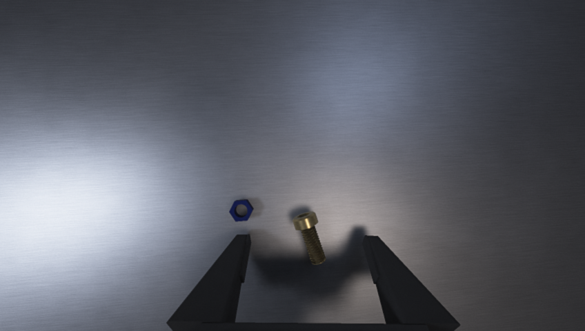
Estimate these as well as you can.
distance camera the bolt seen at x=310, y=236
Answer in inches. 5.4 inches
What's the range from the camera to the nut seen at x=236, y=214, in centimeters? 14.1 centimeters
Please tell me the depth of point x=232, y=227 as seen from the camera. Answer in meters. 0.146 meters
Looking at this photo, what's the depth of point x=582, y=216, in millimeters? 161 millimeters
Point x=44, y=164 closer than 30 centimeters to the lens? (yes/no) yes
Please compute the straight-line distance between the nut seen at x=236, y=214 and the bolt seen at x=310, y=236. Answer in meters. 0.049 meters
